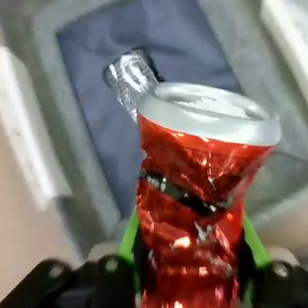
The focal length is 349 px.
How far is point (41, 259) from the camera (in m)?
0.340
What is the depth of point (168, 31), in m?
0.356
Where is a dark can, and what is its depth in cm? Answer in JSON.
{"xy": [128, 77], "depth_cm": 32.1}
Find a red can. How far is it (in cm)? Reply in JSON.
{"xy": [194, 222], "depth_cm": 11.8}
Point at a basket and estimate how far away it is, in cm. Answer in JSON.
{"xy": [38, 12], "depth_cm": 34.6}
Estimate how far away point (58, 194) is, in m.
0.244
